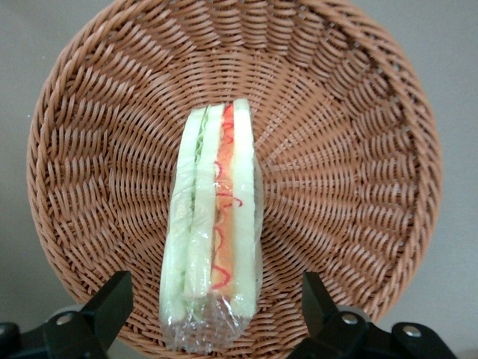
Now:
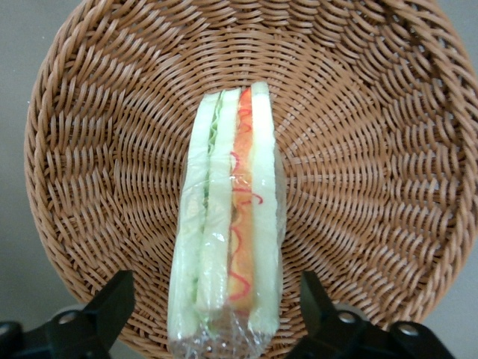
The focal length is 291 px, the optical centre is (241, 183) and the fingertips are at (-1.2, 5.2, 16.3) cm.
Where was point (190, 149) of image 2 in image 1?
[178, 158]
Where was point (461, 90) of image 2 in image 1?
[414, 106]
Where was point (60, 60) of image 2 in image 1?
[61, 80]
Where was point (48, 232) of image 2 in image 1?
[48, 236]
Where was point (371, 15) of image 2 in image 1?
[336, 41]
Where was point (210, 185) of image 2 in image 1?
[196, 191]
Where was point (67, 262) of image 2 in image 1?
[66, 264]
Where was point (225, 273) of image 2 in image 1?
[208, 265]
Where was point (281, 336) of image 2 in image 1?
[265, 330]
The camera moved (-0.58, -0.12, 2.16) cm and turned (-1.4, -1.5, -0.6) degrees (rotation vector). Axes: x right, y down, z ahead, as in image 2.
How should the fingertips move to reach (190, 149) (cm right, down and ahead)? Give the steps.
Same point in image 1: (178, 158)
Lens distortion: small
Corrected for the turn = (178, 158) rotated by (1.4, 1.5, 0.6) degrees = (186, 150)
Shift in x = 186 - 190 = -4 px, too small to triangulate
Depth by eye ≈ 16.1 cm
Right of the camera = (x - centre x) * depth / focal length = (190 - 241) * 16.1 / 291 = -2.8 cm
Down from the camera = (y - centre y) * depth / focal length = (149 - 183) * 16.1 / 291 = -1.9 cm
Offset = (right, down, depth) - fingertips = (-2.8, -1.9, 16.1) - (-1.2, 5.2, 16.3) = (-1.6, -7.1, -0.2) cm
Between the fingers? no
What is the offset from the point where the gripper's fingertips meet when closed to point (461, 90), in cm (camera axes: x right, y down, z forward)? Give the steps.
Same point in image 1: (414, 106)
Lens distortion: small
Corrected for the turn = (414, 106) rotated by (1.4, 1.5, 0.6) degrees = (427, 99)
Shift in x = 427 - 461 = -34 px
Pixels from centre = 427 - 241 = 186 px
Depth = (focal length * move right - pixels from centre * move ahead) / shift = (291 * (-0.58) - 186 * 2.16) / (-34) = (-168.78 - 401.76) / (-34) = -570.54 / (-34) = 16.8 cm
Right of the camera ≈ 12.9 cm
Down from the camera ≈ -5.4 cm
Offset = (right, down, depth) - fingertips = (12.9, -5.4, 16.8) - (-1.2, 5.2, 16.3) = (14.1, -10.6, 0.5) cm
Between the fingers? no
